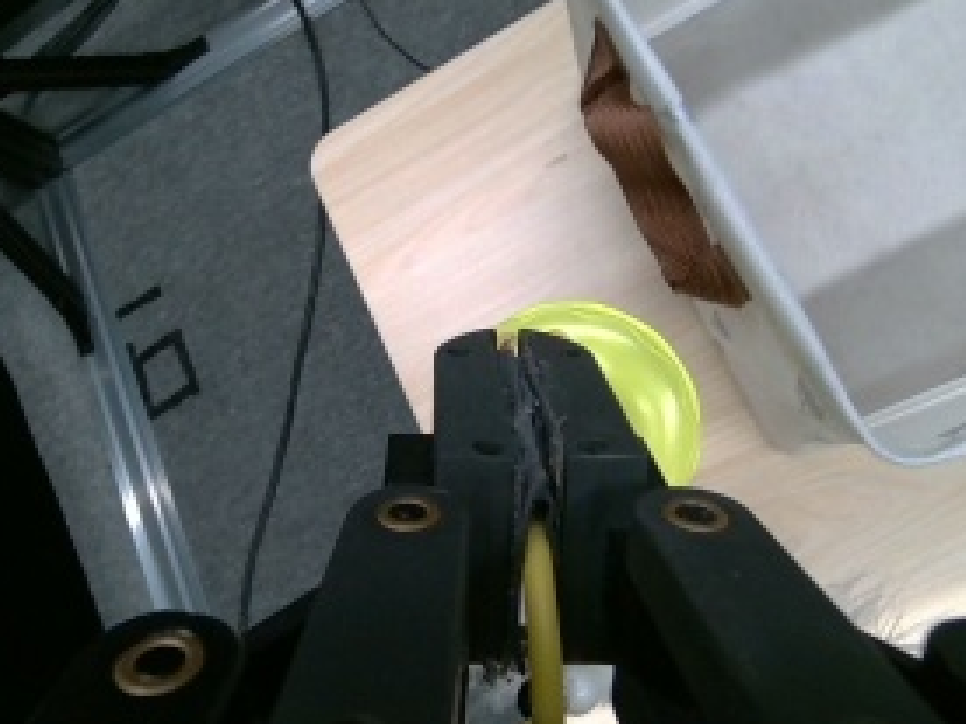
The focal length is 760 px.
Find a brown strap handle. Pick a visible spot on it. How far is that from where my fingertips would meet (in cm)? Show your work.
Where the fingertips would meet: pixel (508, 370), depth ≈ 11.2 cm
Brown strap handle: pixel (694, 264), depth ≈ 30.9 cm
Ahead = object depth - fingertip depth = 30.9 - 11.2 = 19.7 cm
Right of the fingertips ≈ 9.3 cm
Down from the fingertips ≈ -4.0 cm
Distance = sqrt(ahead^2 + right^2 + down^2) = sqrt(19.7^2 + 9.3^2 + (-4.0)^2) = 22.1 cm
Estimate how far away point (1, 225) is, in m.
1.24
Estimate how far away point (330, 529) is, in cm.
118.3
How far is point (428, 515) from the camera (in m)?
0.08
